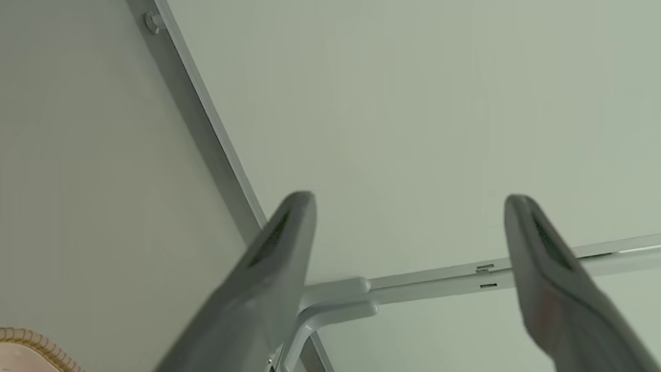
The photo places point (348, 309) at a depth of 103.0 cm.
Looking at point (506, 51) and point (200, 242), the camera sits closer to point (506, 51).
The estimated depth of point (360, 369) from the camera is 113.9 cm.
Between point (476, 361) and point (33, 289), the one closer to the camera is point (33, 289).
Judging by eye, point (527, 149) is 78.7 cm from the camera.
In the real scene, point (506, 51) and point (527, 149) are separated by 18.1 cm, point to point.
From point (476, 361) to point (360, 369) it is 28.3 cm.
